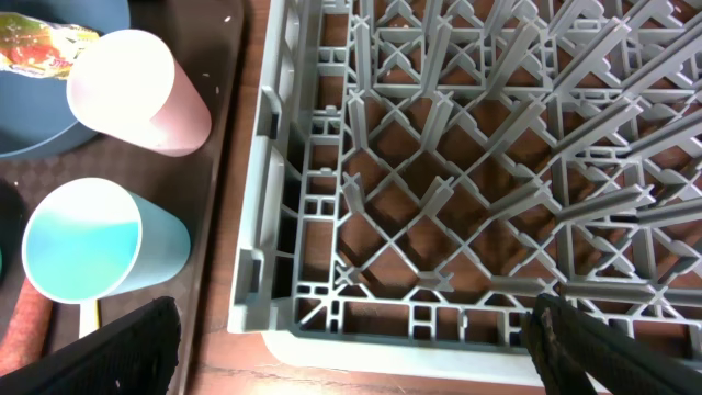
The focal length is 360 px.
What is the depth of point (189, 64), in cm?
33.6
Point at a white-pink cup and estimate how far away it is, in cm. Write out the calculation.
Position in the image: (135, 100)
Endpoints: (126, 141), (162, 42)
Size in pixels = sqrt((162 - 126)^2 + (141 - 42)^2) = 105 px
True size ≈ 7.4 cm
Depth = focal length * true size / size in pixels = 360 * 7.4 / 105 = 25.4 cm
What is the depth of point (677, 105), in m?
0.28
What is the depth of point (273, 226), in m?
0.22
